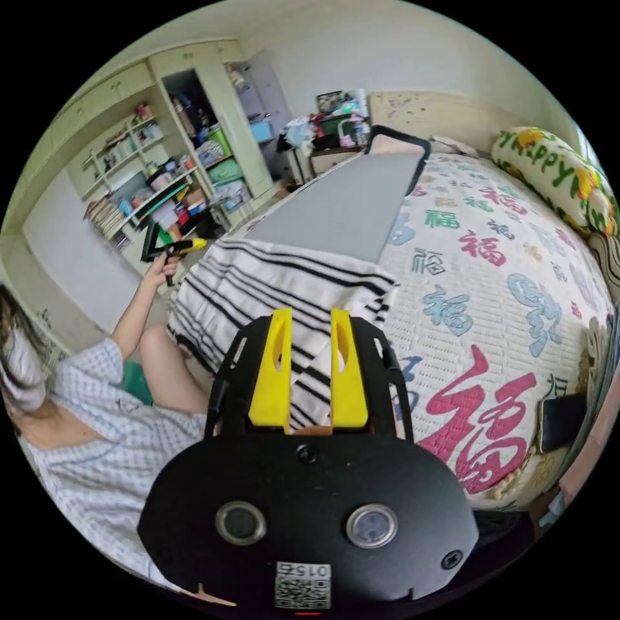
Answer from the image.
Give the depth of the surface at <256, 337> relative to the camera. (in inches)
3.7 inches
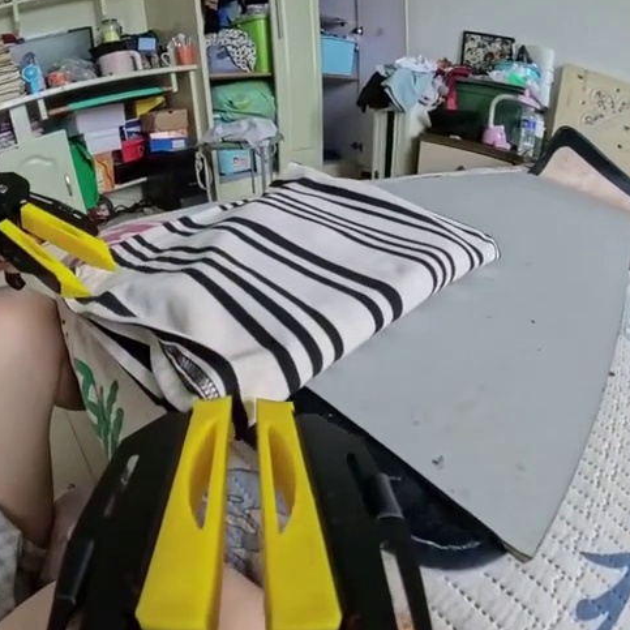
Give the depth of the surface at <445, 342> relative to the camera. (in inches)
10.1 inches
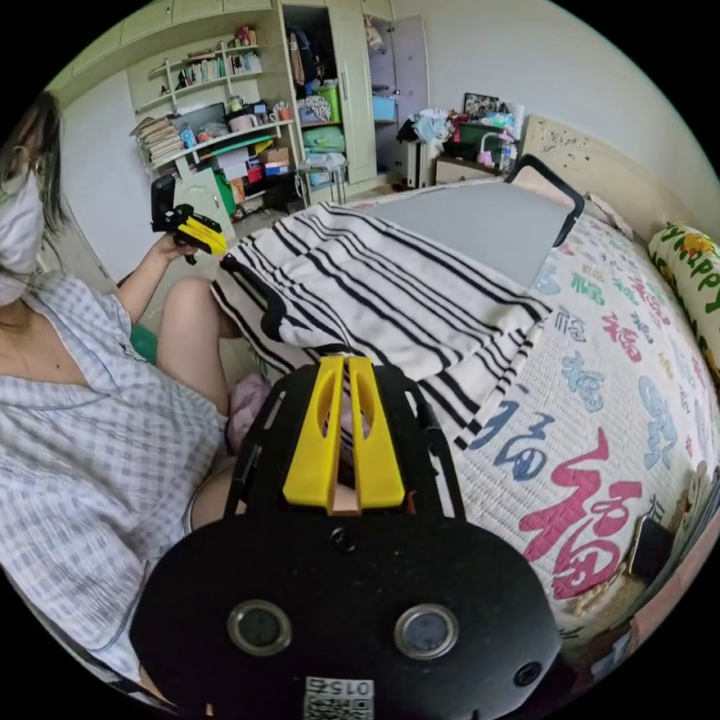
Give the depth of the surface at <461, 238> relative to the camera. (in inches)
17.2 inches
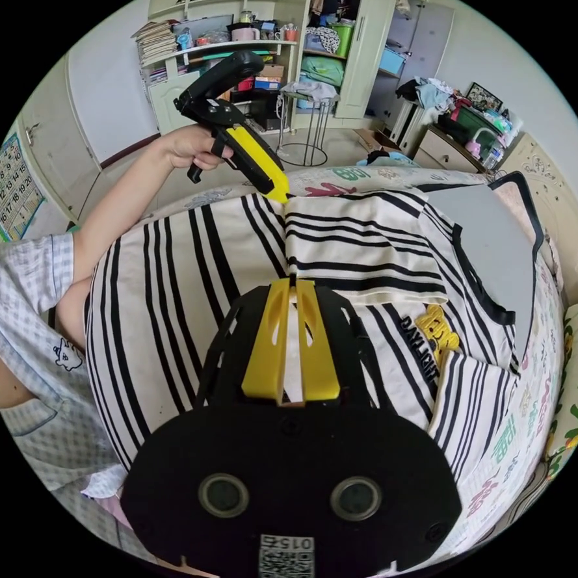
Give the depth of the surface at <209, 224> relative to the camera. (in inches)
8.5 inches
